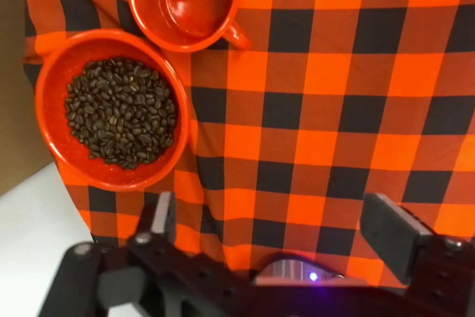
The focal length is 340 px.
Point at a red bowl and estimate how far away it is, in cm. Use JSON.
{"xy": [57, 124], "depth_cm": 37.5}
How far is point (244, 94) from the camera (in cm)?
37.1
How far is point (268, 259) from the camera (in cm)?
44.1
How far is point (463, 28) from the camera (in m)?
0.31
